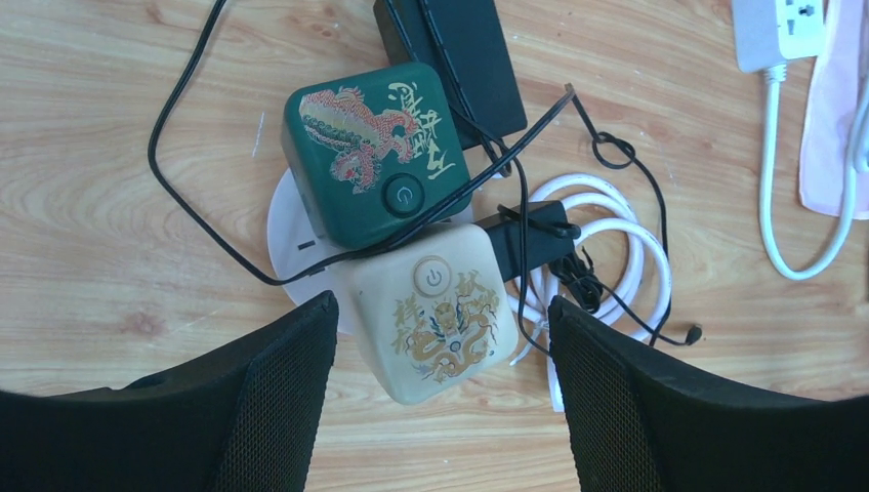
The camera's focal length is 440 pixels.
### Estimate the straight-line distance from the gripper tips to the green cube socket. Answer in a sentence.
From the end effector fingertips to the green cube socket it is 5.7 cm.

